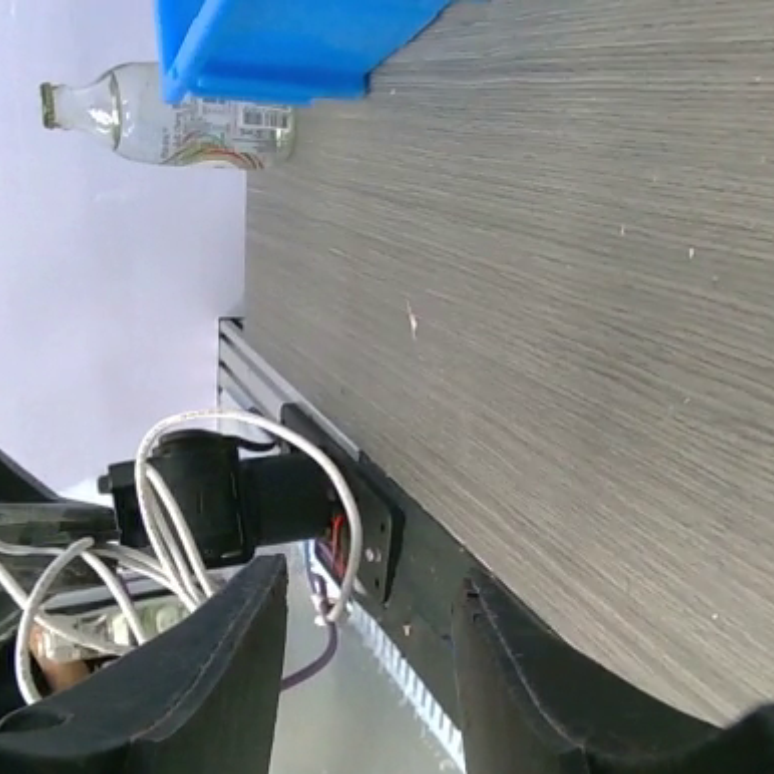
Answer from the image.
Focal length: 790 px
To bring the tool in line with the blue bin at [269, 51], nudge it left.
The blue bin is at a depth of 39.3 centimetres.
